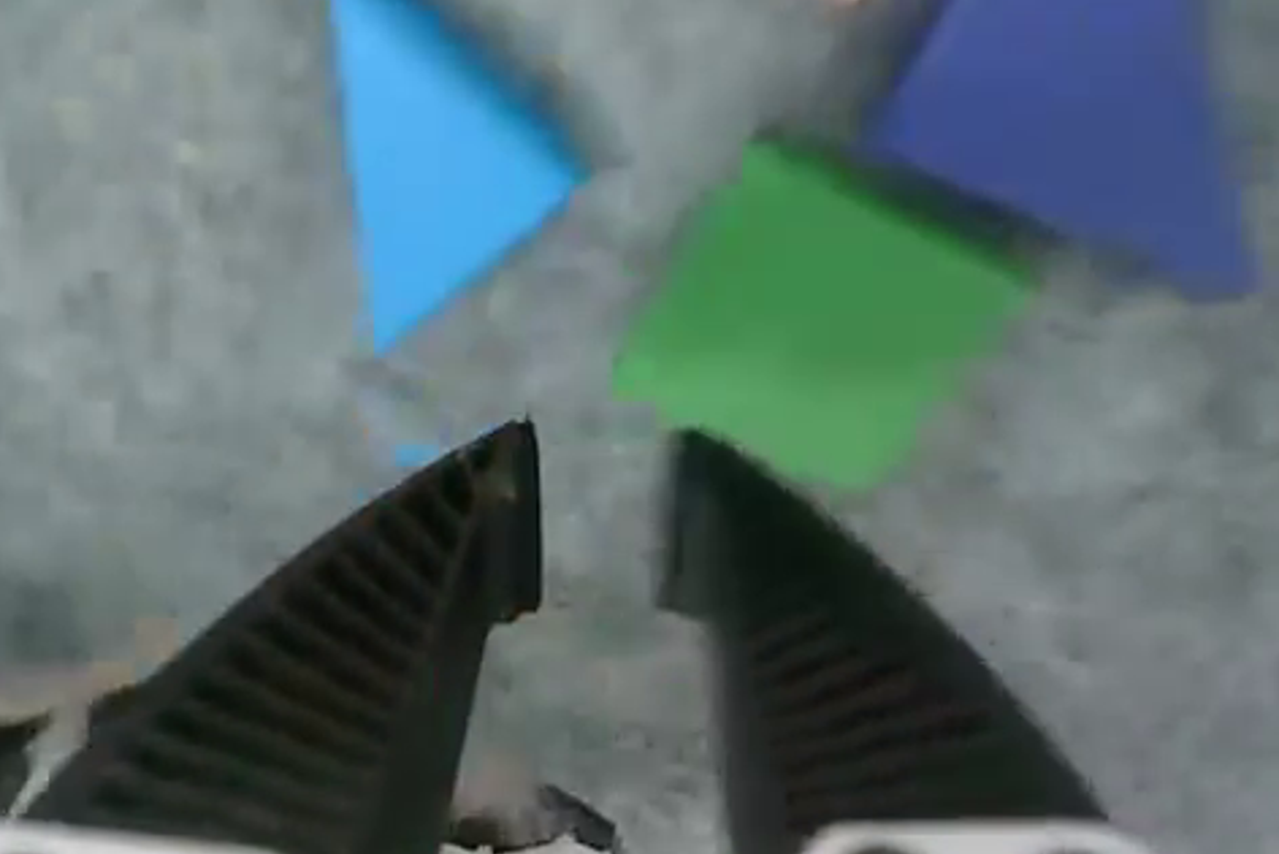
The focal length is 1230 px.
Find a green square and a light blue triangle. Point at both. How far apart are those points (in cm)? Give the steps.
Green square: pixel (816, 313), depth ≈ 14.2 cm
Light blue triangle: pixel (437, 150), depth ≈ 13.0 cm
Offset in the image plane ≈ 4.6 cm
Depth offset = 14.2 - 13.0 = 1.2 cm
Total distance = √(offset in the image plane² + depth offset²) = √(4.6² + 1.2²) = 4.8 cm
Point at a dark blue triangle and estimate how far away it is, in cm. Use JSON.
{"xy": [1074, 52], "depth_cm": 12.5}
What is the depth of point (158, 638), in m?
0.191
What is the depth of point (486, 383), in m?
0.159
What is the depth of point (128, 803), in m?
0.079
